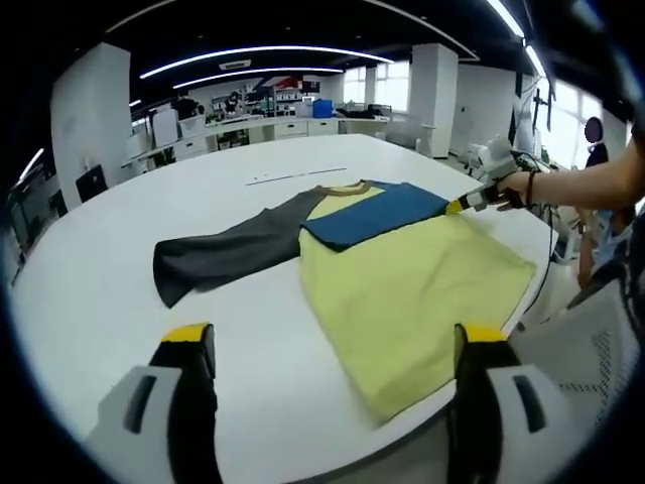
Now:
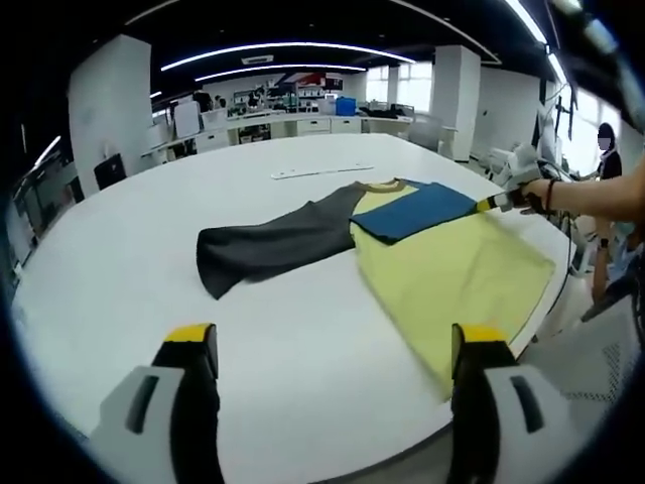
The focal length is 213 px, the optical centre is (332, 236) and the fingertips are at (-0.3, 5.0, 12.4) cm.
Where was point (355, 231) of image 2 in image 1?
[303, 238]
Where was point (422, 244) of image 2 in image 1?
[377, 249]
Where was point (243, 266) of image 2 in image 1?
[193, 277]
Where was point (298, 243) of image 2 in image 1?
[247, 252]
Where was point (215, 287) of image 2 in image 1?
[168, 297]
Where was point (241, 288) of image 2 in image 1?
[191, 298]
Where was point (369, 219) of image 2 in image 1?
[321, 224]
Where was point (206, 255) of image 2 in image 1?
[161, 266]
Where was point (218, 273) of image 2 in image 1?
[170, 284]
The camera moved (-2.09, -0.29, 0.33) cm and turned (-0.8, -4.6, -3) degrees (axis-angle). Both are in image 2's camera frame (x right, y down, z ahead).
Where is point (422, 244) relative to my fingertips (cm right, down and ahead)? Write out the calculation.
Same point in image 1: (377, 249)
Lens distortion: too large to triangulate
Estimated depth: about 31.0 cm
Right of the camera: about 14.0 cm
Down from the camera: about 1.2 cm
Offset = (right, down, depth) - fingertips = (14.0, 1.2, 31.0) - (-0.3, 5.0, 12.4) = (14.3, -3.8, 18.6) cm
Between the fingers? no
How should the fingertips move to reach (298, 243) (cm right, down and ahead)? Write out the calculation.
Same point in image 1: (247, 252)
Lens distortion: too large to triangulate
Estimated depth: about 30.8 cm
Right of the camera = (x - centre x) * depth / focal length = (298 - 332) * 30.8 / 213 = -4.9 cm
Down from the camera = (y - centre y) * depth / focal length = (243 - 236) * 30.8 / 213 = 1.0 cm
Offset = (right, down, depth) - fingertips = (-4.9, 1.0, 30.8) - (-0.3, 5.0, 12.4) = (-4.6, -4.0, 18.4) cm
Between the fingers? no
